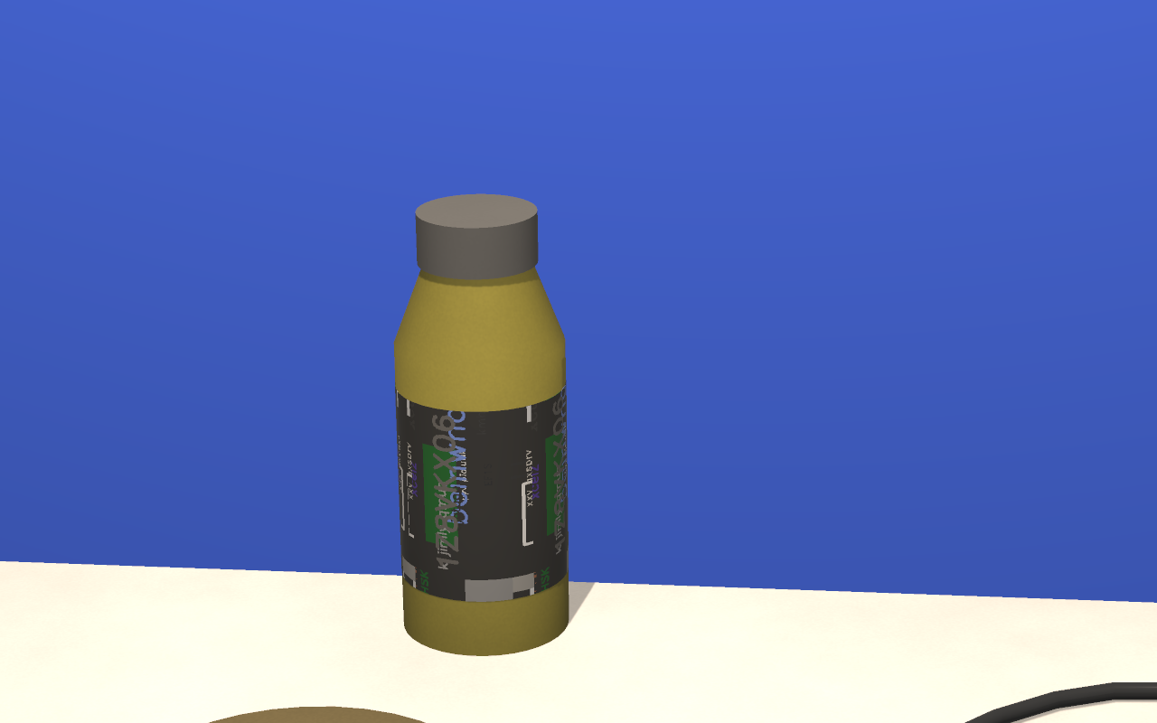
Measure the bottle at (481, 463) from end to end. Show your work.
Actual span ~ 11.6 cm
Edges: (476, 194), (486, 655)
Apparent span = sqrt((486 - 476)**2 + (655 - 194)**2) = 461 px
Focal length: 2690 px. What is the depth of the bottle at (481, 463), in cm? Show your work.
Depth = focal length * actual span / apparent span = 2690 * 11.6 / 461 = 67.7 cm
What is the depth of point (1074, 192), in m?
0.94
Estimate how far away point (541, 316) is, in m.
0.66
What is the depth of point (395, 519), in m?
1.01
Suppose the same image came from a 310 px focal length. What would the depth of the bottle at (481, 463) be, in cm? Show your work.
Depth = focal length * actual span / apparent span = 310 * 11.6 / 461 = 7.8 cm
